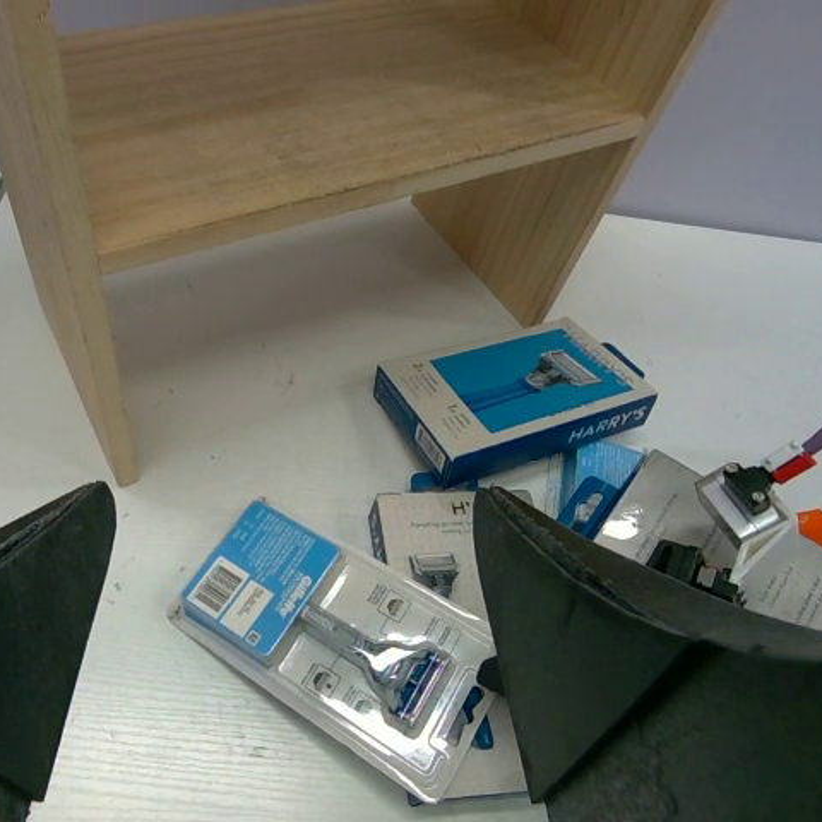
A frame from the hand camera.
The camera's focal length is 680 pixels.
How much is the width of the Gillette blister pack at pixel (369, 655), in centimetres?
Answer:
Somewhere near 10.3 centimetres.
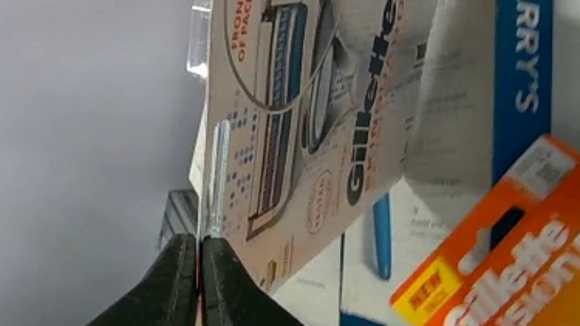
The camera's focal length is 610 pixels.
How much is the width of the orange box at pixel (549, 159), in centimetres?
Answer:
Somewhere near 1.5 centimetres.
